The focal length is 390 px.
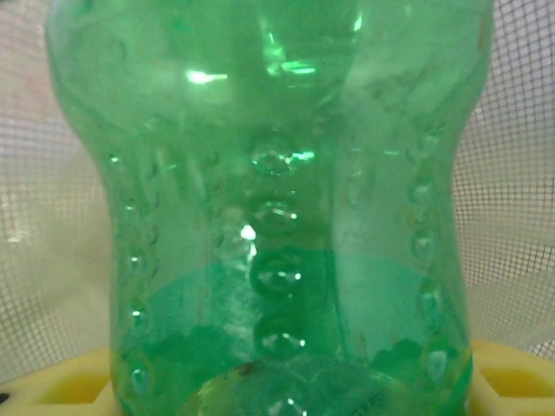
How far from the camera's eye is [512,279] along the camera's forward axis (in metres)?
0.182

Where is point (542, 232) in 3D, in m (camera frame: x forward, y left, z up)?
(0.164, -0.116, -0.011)

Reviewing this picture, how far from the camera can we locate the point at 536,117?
144 mm

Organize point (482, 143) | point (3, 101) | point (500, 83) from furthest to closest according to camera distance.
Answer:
point (482, 143) → point (500, 83) → point (3, 101)

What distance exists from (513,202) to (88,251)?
189 millimetres

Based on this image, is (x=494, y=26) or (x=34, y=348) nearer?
(x=494, y=26)

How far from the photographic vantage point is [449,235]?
19.3cm

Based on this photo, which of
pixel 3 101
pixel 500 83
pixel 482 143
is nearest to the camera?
pixel 3 101

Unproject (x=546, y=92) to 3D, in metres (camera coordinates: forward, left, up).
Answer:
(0.136, -0.099, 0.042)

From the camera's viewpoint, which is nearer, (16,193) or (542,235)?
(16,193)

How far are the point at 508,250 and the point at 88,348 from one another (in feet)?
0.669

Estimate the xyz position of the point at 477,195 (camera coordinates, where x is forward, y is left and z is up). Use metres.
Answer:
(0.181, -0.096, 0.006)

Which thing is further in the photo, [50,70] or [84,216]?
[84,216]

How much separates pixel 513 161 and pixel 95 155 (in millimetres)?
171

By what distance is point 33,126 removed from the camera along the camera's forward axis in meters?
0.125

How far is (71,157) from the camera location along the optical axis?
14.2cm

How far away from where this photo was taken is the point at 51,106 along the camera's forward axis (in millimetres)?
127

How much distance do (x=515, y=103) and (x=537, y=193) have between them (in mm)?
41

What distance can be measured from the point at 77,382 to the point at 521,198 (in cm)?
17.6

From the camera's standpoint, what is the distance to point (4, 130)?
0.118 m

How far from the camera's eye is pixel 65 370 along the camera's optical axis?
7.3 cm

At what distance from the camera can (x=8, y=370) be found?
15.3cm

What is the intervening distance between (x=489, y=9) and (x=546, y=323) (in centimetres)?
13.7
